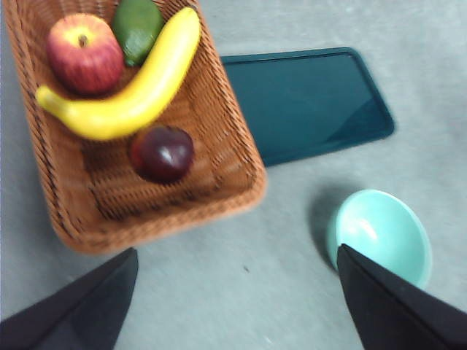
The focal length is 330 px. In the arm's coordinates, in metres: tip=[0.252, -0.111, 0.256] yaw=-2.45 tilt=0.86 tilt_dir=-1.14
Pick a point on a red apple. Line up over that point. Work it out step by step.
Red apple: pixel (84, 53)
Spot straight below the gripper: (169, 309)
Error right in the image ~ -0.108 m
Error up in the image ~ 0.211 m
Image right, in the arm's axes = (cos(yaw), sin(yaw)) = (cos(-2.45), sin(-2.45)) = (-0.770, -0.638)
Image up, in the arm's axes = (-sin(yaw), cos(yaw)) = (0.638, -0.770)
Move = error right * image right + error up * image up = -0.108 * (-0.770, -0.638) + 0.211 * (0.638, -0.770) = (0.218, -0.094) m
New position = tip + move = (0.252, -0.111) + (0.218, -0.094) = (0.470, -0.205) m
Length of the move = sqrt(0.218**2 + (-0.094)**2) = 0.237 m
Lined up before the move (within 0.02 m)? 0.237 >= 0.02, so no
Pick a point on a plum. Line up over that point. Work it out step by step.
Plum: pixel (162, 153)
Spot straight below the gripper: (169, 309)
Error right in the image ~ -0.027 m
Error up in the image ~ 0.125 m
Image right, in the arm's axes = (cos(yaw), sin(yaw)) = (cos(-2.45), sin(-2.45)) = (-0.770, -0.638)
Image up, in the arm's axes = (-sin(yaw), cos(yaw)) = (0.638, -0.770)
Move = error right * image right + error up * image up = -0.027 * (-0.770, -0.638) + 0.125 * (0.638, -0.770) = (0.101, -0.079) m
New position = tip + move = (0.252, -0.111) + (0.101, -0.079) = (0.353, -0.190) m
Length of the move = sqrt(0.101**2 + (-0.079)**2) = 0.128 m
Lined up before the move (within 0.02 m)? 0.128 >= 0.02, so no
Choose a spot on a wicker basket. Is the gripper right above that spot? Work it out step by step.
Wicker basket: pixel (237, 186)
Spot straight below the gripper: (169, 309)
Error right in the image ~ 0.054 m
Error up in the image ~ 0.117 m
Image right, in the arm's axes = (cos(yaw), sin(yaw)) = (cos(-2.45), sin(-2.45)) = (-0.770, -0.638)
Image up, in the arm's axes = (-sin(yaw), cos(yaw)) = (0.638, -0.770)
Move = error right * image right + error up * image up = 0.054 * (-0.770, -0.638) + 0.117 * (0.638, -0.770) = (0.033, -0.125) m
New position = tip + move = (0.252, -0.111) + (0.033, -0.125) = (0.285, -0.236) m
Length of the move = sqrt(0.033**2 + (-0.125)**2) = 0.129 m
Lined up (within 0.02 m)? 0.129 >= 0.02, so no
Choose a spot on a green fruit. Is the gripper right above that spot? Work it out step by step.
Green fruit: pixel (137, 28)
Spot straight below the gripper: (169, 309)
Error right in the image ~ -0.067 m
Error up in the image ~ 0.271 m
Image right, in the arm's axes = (cos(yaw), sin(yaw)) = (cos(-2.45), sin(-2.45)) = (-0.770, -0.638)
Image up, in the arm's axes = (-sin(yaw), cos(yaw)) = (0.638, -0.770)
Move = error right * image right + error up * image up = -0.067 * (-0.770, -0.638) + 0.271 * (0.638, -0.770) = (0.224, -0.166) m
New position = tip + move = (0.252, -0.111) + (0.224, -0.166) = (0.476, -0.277) m
Length of the move = sqrt(0.224**2 + (-0.166)**2) = 0.279 m
Lined up (within 0.02 m)? 0.279 >= 0.02, so no
